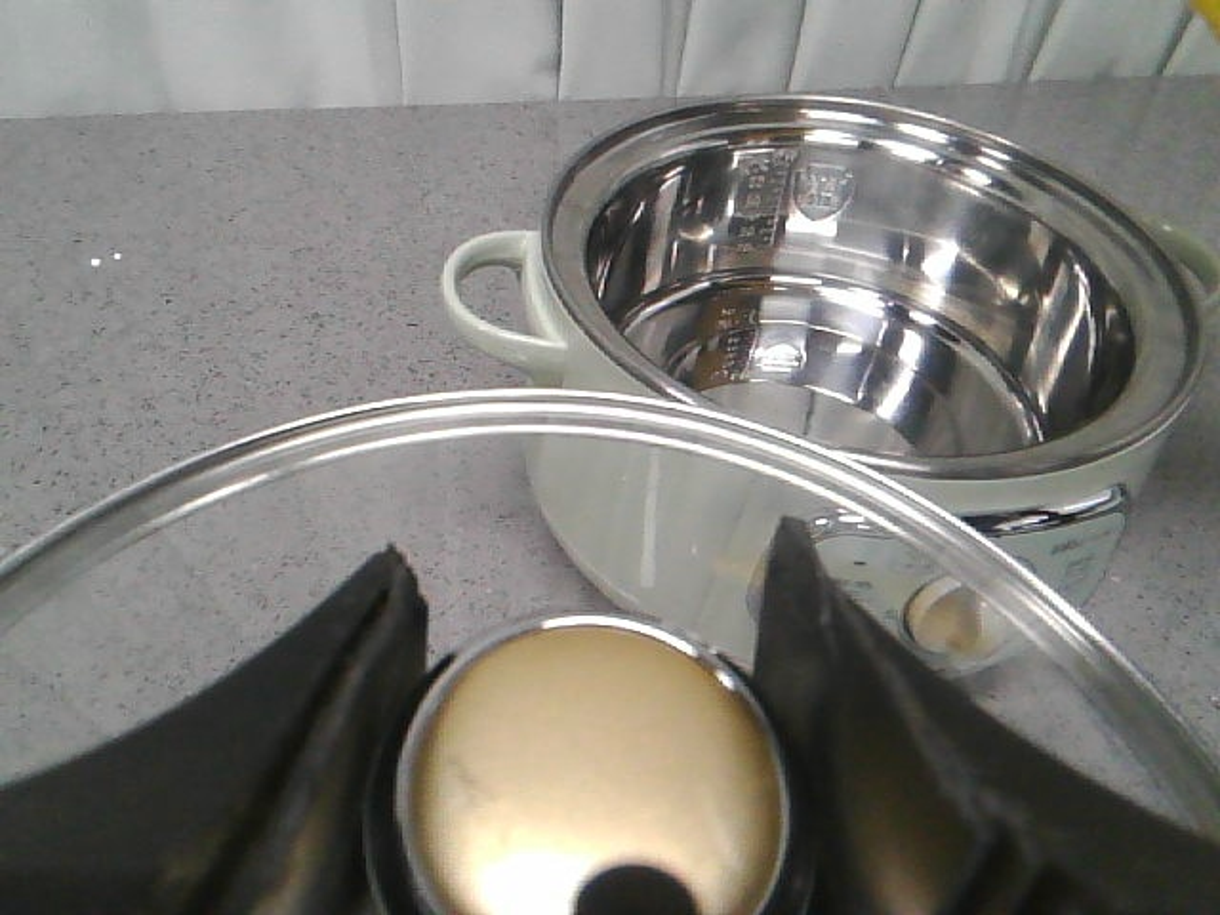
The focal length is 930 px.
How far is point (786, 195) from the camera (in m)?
0.441
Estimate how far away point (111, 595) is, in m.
0.369
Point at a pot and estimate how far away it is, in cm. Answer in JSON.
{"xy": [866, 277], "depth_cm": 45.1}
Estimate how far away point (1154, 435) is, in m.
0.284
